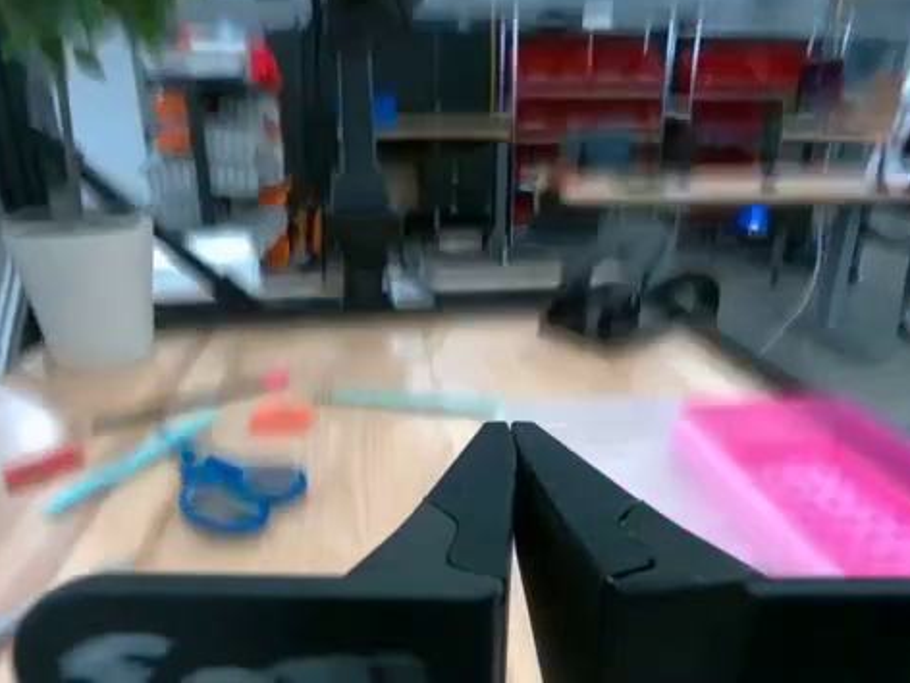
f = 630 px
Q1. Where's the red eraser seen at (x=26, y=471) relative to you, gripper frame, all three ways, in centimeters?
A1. Getting the fingertips onto the red eraser seen at (x=26, y=471) requires moving 30.3 centimetres to the left, 18.1 centimetres down and 27.3 centimetres forward.

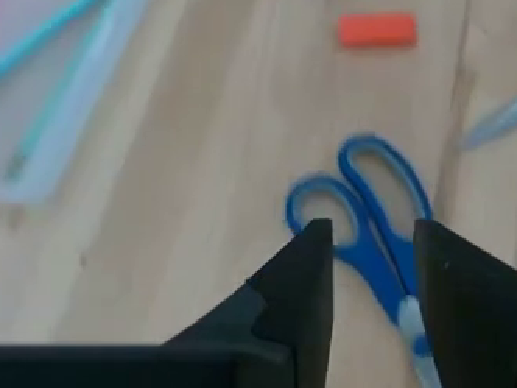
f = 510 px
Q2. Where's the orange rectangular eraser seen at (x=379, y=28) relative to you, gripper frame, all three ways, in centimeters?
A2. Getting the fingertips onto the orange rectangular eraser seen at (x=379, y=28) requires moving 2.1 centimetres to the right, 2.1 centimetres up and 23.6 centimetres forward.

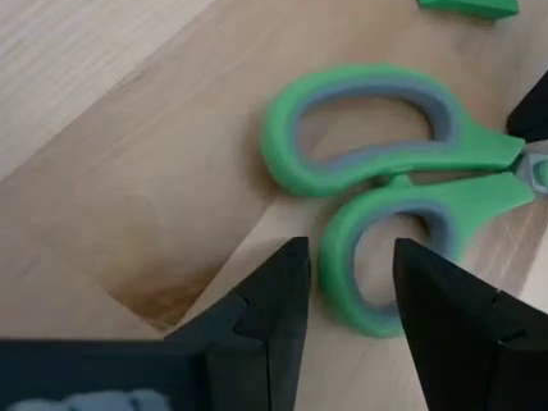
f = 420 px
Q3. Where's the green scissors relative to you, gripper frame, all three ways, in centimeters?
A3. Getting the fingertips onto the green scissors requires moving 3.2 centimetres to the right, 0.6 centimetres up and 1.7 centimetres forward.

